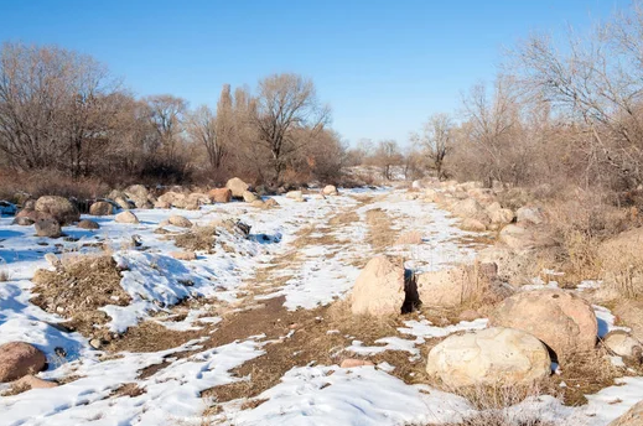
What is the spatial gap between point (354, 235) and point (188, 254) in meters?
5.45

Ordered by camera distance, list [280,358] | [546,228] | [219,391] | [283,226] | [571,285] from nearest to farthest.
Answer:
1. [219,391]
2. [280,358]
3. [571,285]
4. [546,228]
5. [283,226]

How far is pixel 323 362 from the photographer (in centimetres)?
469

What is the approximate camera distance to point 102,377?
4.68 metres

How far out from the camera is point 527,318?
4456mm

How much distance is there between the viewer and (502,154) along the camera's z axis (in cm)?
1932

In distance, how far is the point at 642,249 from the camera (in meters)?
5.83

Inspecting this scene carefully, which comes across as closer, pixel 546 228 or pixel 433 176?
pixel 546 228

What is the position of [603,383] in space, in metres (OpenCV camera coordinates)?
(2.58, 1.55, 3.78)

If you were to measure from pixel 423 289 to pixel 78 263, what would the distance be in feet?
19.1

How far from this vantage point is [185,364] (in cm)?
493

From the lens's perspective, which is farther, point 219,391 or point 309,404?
point 219,391

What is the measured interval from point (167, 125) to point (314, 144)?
1420 cm

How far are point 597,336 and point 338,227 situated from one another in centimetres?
1089

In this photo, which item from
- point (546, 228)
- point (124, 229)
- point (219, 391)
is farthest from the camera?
point (124, 229)

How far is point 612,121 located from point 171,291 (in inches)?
388

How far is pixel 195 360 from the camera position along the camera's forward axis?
200 inches

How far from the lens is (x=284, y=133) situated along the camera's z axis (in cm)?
3188

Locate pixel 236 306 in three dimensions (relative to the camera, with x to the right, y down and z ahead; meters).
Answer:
(-1.52, 1.66, 7.34)

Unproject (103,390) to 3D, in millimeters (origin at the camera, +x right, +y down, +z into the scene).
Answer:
(-2282, 1860, 4332)

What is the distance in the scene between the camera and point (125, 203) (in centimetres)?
1532

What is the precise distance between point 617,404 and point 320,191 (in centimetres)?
2501

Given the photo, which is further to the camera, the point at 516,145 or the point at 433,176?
the point at 433,176
